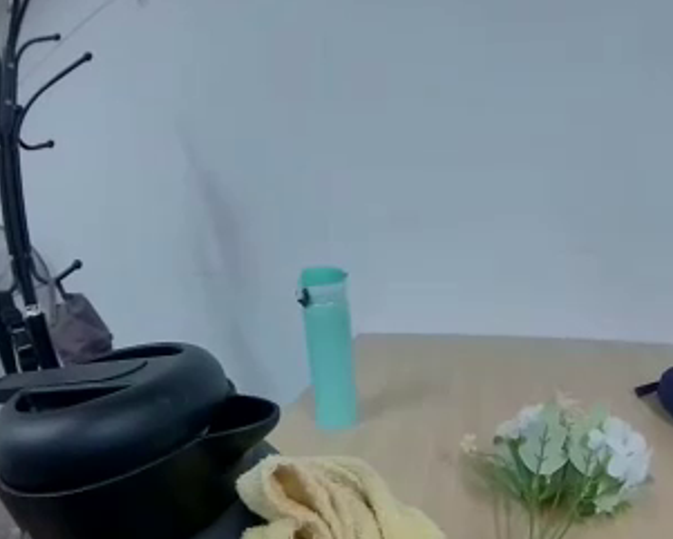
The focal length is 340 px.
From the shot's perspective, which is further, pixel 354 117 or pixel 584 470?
pixel 354 117

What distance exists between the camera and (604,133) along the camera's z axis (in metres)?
0.787

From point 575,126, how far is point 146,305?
60.60 inches

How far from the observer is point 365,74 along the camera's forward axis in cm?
96.3

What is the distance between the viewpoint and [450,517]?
253mm

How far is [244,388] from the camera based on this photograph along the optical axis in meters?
1.202

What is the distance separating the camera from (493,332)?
3.026ft

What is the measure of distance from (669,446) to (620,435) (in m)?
0.251

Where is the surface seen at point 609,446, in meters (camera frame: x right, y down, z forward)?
(0.232, 0.131, 0.208)

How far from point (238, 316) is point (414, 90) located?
2.878 ft

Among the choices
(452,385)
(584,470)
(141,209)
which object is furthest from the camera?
(141,209)

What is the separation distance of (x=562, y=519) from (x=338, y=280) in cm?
37.8

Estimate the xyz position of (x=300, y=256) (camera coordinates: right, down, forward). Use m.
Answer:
(-0.109, -0.043, 1.073)

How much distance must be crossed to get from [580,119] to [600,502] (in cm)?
95.1

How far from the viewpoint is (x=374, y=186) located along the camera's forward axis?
98.6 centimetres

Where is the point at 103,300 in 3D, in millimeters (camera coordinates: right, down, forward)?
(-1016, 77, 1368)

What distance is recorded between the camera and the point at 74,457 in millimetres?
70

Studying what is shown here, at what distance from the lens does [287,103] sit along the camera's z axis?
3.394 feet

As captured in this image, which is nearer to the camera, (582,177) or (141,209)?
(582,177)

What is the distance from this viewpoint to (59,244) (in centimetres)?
142.0

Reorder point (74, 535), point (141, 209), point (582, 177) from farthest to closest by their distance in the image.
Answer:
1. point (141, 209)
2. point (582, 177)
3. point (74, 535)

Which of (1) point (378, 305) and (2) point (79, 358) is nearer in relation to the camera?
(2) point (79, 358)

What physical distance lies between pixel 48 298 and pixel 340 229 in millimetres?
772
